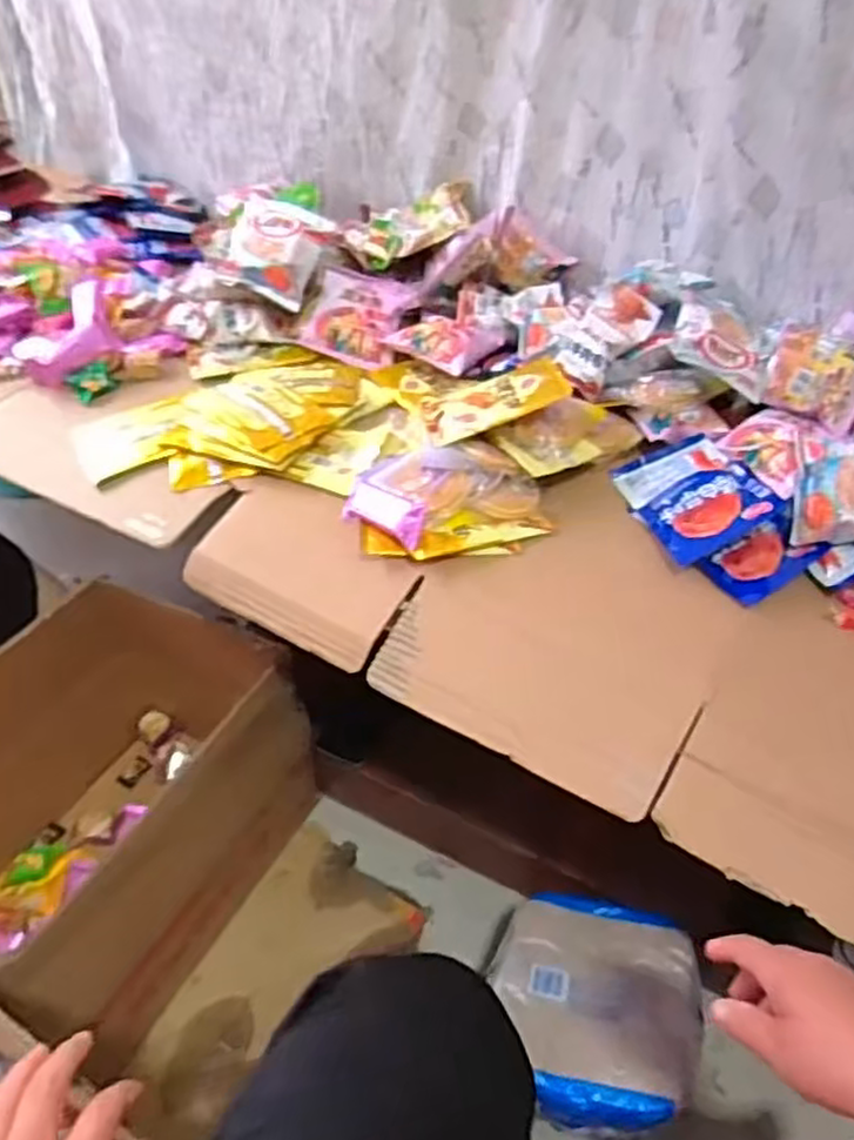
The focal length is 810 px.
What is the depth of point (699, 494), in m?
0.831
